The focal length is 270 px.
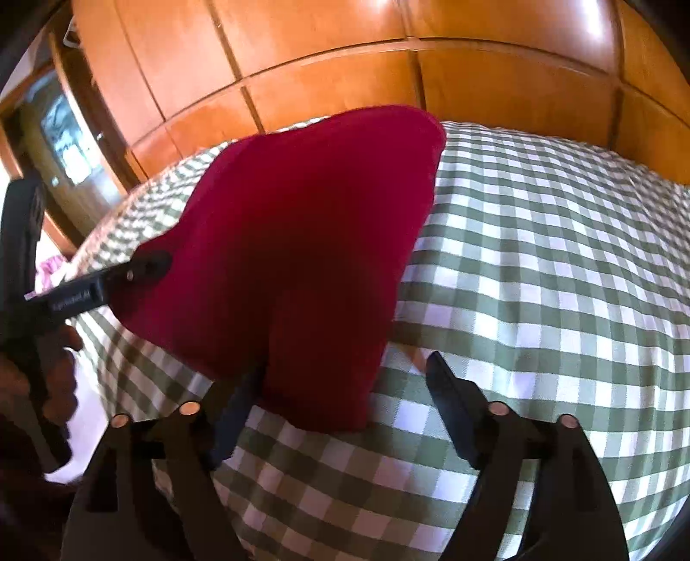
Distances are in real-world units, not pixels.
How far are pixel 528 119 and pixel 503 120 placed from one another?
0.047 metres

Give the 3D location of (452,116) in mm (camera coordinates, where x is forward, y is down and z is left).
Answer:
(362, -298, -186)

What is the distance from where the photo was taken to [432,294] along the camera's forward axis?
0.508ft

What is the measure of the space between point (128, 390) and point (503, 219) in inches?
14.09

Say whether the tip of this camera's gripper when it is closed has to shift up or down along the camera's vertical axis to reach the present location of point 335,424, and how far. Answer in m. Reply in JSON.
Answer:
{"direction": "down", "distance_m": 0.032}

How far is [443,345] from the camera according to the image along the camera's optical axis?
136mm

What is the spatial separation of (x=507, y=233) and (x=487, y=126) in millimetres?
312

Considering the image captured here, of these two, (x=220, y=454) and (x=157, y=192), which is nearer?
(x=220, y=454)

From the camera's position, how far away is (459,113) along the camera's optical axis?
0.351 m

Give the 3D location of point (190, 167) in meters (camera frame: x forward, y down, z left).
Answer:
(0.516, -0.295, 0.373)

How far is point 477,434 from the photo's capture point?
0.064 meters

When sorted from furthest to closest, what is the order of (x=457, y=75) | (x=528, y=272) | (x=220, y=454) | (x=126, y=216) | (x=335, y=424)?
1. (x=126, y=216)
2. (x=457, y=75)
3. (x=528, y=272)
4. (x=335, y=424)
5. (x=220, y=454)

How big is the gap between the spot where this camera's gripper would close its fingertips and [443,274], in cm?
8.4

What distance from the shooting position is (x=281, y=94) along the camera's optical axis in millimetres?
445

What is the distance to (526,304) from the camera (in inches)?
5.47

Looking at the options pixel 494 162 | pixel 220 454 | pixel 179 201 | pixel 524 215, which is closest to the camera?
pixel 220 454

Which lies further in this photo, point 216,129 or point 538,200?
point 216,129

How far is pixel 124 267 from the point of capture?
14.7cm

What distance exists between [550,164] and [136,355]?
47.7 cm

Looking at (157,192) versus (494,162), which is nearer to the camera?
(494,162)

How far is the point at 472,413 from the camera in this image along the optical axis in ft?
0.231

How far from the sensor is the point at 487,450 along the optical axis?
5.7cm

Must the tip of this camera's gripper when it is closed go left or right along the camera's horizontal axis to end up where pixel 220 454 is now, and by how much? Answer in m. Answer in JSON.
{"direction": "left", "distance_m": 0.039}

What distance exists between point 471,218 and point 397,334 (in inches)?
4.62

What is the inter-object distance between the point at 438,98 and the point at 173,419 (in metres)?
0.506

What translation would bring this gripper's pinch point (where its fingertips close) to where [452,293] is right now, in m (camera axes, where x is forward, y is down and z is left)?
(0.024, -0.034, -0.065)

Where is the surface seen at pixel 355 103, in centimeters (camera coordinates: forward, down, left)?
(41.6, -35.1, -2.1)
